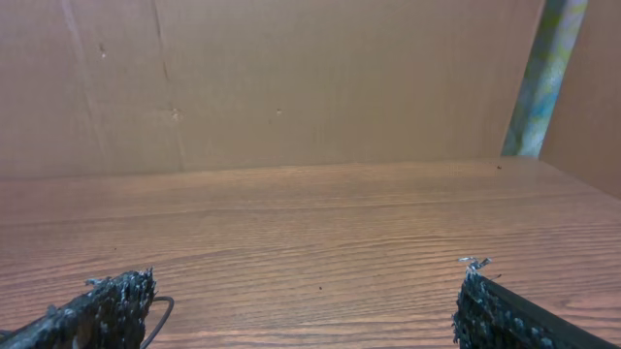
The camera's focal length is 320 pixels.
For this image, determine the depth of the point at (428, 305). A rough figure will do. 314mm.
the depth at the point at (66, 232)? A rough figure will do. 437mm.
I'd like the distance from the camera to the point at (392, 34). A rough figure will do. 556mm.
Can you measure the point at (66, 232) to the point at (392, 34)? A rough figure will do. 602mm.
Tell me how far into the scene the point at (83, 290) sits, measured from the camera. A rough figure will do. 339mm.
